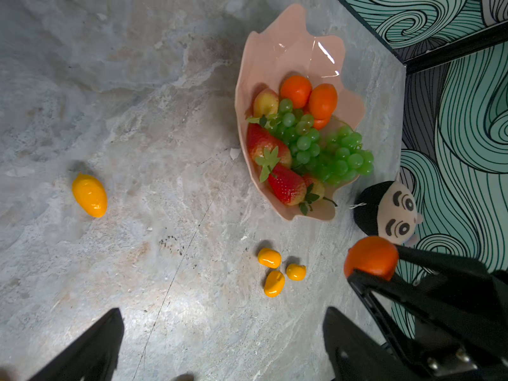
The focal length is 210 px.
the plush doll at x=391, y=211 lateral side - Right.
end effector to the plush doll at x=391, y=211 axial - 27.8 cm.
